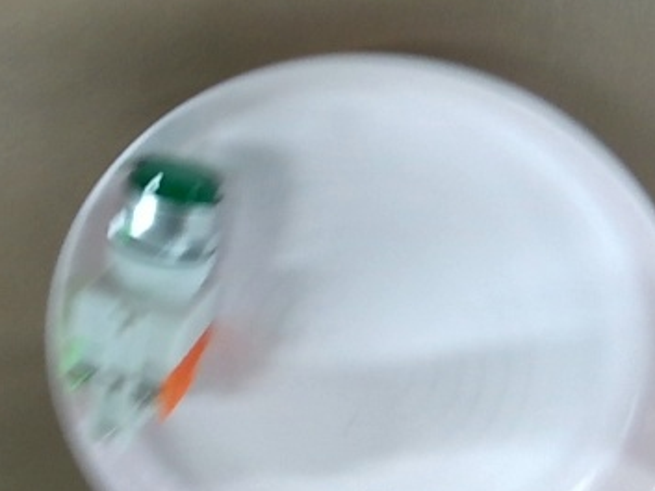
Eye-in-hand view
Is pixel (260, 208) less than 50 cm out from the lens?
Answer: yes
Is pixel (570, 432) less than 50 cm out from the lens?
Answer: yes
Is pixel (0, 197) less than 30 cm out from the lens?
Answer: yes
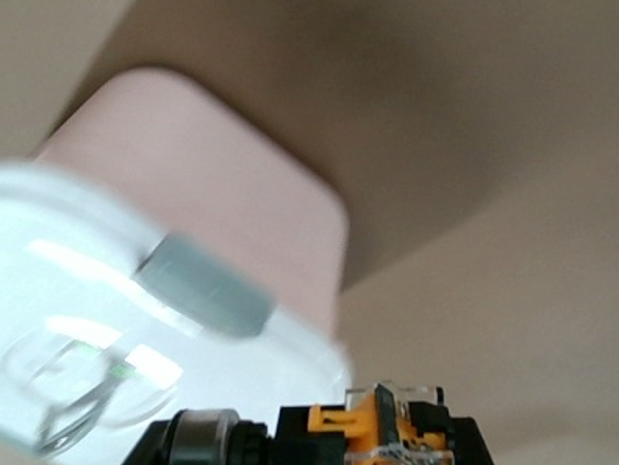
Is the box at (130, 282) less than 49 cm out from the lens?
Answer: yes
Is pixel (210, 27) less than 20 cm out from the lens?
Answer: no
Is pixel (382, 312) less than 100 cm out from the lens?
Answer: yes
